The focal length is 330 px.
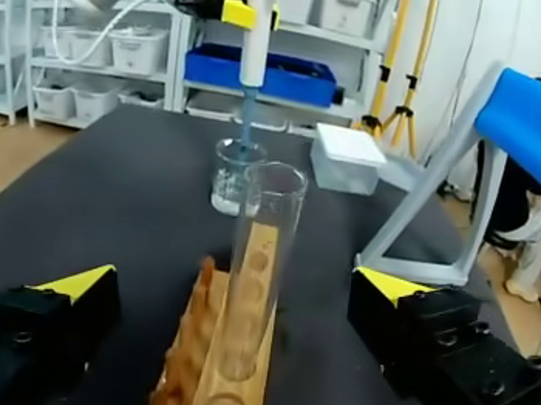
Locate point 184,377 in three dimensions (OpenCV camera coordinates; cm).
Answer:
(-6.0, 13.5, 21.6)

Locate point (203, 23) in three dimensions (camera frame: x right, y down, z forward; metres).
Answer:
(-0.455, -1.241, 1.999)

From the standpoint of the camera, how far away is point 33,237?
0.297 meters

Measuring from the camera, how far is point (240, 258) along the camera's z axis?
11.6 cm

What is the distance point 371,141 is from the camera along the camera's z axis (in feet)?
1.859

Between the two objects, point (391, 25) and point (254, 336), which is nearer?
point (254, 336)

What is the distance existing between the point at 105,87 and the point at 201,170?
6.595ft

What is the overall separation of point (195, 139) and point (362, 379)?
19.06 inches

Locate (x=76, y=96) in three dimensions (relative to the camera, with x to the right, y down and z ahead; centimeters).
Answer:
(-129.2, -68.0, 181.7)

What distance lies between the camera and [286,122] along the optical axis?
2.021 m

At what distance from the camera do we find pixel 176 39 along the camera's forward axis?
1.610m

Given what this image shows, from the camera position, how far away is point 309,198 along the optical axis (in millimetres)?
492

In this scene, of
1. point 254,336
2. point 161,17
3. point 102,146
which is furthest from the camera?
point 161,17

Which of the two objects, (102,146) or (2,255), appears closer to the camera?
(2,255)

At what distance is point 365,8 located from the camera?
57.15 inches

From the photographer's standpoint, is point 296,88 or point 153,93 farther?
point 153,93

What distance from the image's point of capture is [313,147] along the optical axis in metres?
0.606

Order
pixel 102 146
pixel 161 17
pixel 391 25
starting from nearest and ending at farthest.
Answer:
pixel 102 146 < pixel 391 25 < pixel 161 17

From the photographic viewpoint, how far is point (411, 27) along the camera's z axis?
189.6 cm

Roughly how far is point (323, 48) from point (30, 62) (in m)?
2.139

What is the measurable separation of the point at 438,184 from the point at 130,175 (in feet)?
1.319

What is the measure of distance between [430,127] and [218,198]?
2.379 metres

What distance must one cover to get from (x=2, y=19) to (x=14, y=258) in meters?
3.180
